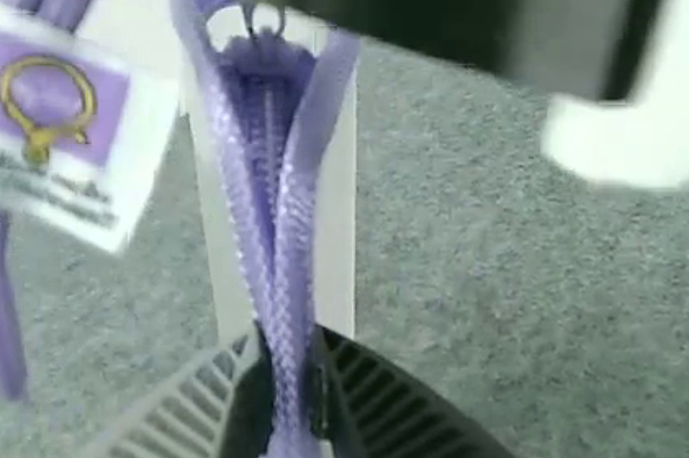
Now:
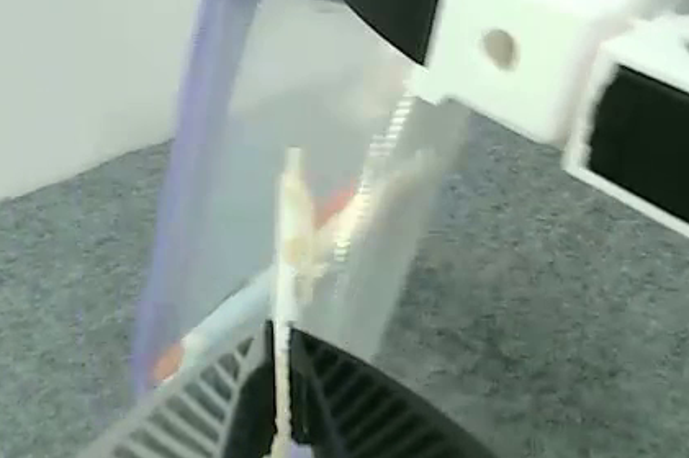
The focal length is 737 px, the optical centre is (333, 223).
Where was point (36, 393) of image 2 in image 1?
[24, 439]
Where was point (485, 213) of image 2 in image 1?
[461, 169]
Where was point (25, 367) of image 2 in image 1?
[10, 414]
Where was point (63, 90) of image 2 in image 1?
hidden
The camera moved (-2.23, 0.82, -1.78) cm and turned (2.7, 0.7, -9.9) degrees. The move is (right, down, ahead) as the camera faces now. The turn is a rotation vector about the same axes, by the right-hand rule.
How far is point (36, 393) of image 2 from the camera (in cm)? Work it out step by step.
In image 1: (24, 439)
Lens distortion: small
Without the rotation = (24, 439) rotated by (-2.7, -0.7, 9.9) degrees = (-27, 420)
Disparity in x = -27 - 36 = -63 px
Pixels from centre = -27 - 333 = -360 px
Depth = (focal length * move right - pixels from centre * move ahead) / disparity = (737 * (-2.23) - (-360) * (-1.78)) / (-63) = (-1643.51 - 640.8) / (-63) = -2284.31 / (-63) = 36.3 cm
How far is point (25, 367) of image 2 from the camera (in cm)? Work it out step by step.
In image 1: (10, 414)
Lens distortion: small
Without the rotation = (10, 414) rotated by (-2.7, -0.7, 9.9) degrees = (-36, 392)
Disparity in x = -36 - 25 = -61 px
Pixels from centre = -36 - 333 = -369 px
Depth = (focal length * move right - pixels from centre * move ahead) / disparity = (737 * (-2.23) - (-369) * (-1.78)) / (-61) = (-1643.51 - 656.82) / (-61) = -2300.33 / (-61) = 37.7 cm
